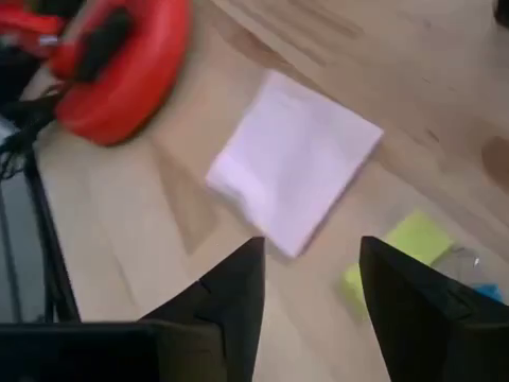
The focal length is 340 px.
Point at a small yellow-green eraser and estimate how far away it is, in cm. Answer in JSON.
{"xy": [418, 237], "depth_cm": 14.2}
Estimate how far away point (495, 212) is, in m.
0.132
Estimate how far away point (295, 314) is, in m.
0.162
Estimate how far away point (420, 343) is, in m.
0.068
